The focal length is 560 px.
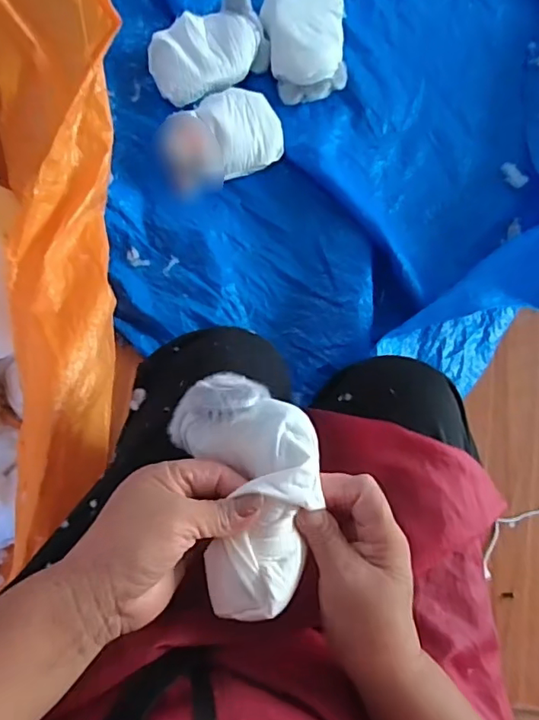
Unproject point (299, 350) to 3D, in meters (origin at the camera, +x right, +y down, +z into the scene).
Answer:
(0.043, -0.013, 0.828)

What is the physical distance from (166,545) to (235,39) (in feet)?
2.66

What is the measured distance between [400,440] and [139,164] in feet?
2.10

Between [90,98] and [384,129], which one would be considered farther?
[384,129]

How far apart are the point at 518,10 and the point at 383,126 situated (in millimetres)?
300

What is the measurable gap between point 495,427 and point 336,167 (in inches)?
17.87

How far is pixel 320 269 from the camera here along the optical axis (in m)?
0.86

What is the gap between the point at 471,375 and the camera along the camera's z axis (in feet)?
2.63

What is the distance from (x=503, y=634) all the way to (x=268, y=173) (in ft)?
2.47

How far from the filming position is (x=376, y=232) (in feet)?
2.75

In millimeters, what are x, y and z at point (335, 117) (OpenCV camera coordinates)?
(99, -369, 905)

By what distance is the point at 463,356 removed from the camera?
80.4cm

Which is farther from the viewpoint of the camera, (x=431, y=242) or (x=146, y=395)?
(x=431, y=242)

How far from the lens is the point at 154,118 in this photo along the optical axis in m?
0.90

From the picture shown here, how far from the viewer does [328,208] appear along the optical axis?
34.19 inches

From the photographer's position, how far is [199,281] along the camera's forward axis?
0.83 meters

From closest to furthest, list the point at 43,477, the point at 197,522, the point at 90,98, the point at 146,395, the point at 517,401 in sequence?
the point at 197,522
the point at 146,395
the point at 43,477
the point at 90,98
the point at 517,401

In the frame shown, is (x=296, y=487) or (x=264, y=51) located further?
(x=264, y=51)

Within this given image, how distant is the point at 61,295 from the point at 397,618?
52.6 cm

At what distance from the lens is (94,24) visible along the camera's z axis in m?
0.69

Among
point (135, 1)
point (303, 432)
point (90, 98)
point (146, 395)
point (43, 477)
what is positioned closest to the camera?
point (303, 432)

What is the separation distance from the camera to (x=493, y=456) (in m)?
0.83

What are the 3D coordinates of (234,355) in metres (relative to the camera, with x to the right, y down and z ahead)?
(-0.030, -0.003, 0.470)
